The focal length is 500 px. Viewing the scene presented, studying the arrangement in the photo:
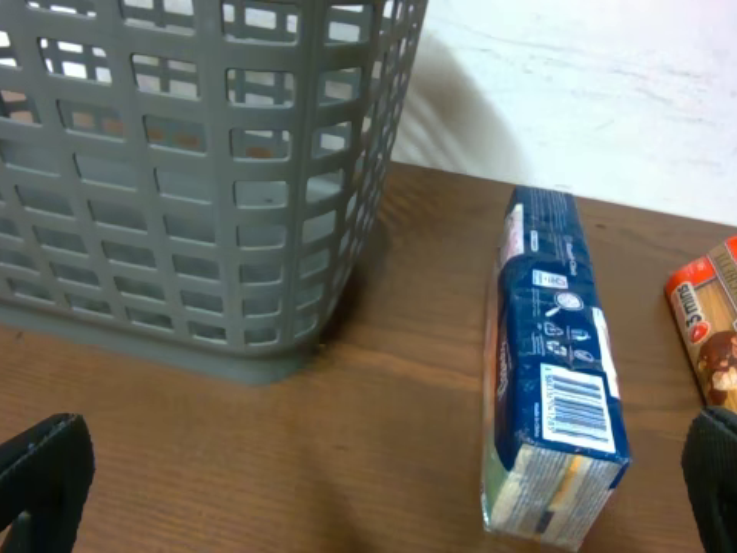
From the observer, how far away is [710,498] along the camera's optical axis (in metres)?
0.084

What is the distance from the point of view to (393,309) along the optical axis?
15.16 inches

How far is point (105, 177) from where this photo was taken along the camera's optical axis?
0.222 meters

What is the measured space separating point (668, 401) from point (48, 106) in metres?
0.387

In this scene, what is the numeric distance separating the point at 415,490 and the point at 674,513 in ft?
0.471

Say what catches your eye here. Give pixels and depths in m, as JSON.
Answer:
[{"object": "blue box", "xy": [555, 383], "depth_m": 0.235}]

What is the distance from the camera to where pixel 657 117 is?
1.743 feet

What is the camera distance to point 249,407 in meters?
0.297

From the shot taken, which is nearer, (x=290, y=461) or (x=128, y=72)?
(x=128, y=72)

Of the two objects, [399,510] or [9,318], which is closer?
[399,510]

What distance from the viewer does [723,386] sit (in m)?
0.310

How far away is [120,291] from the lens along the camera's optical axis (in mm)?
264

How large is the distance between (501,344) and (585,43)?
0.393 m

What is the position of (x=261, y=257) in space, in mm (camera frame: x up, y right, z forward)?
(9, -49, 233)

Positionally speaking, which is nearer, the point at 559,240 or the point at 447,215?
the point at 559,240

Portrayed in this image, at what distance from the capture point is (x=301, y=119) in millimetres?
192

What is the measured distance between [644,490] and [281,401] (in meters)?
0.215

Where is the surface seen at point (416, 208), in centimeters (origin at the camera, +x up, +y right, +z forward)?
(7.2, 5.1, 52.3)
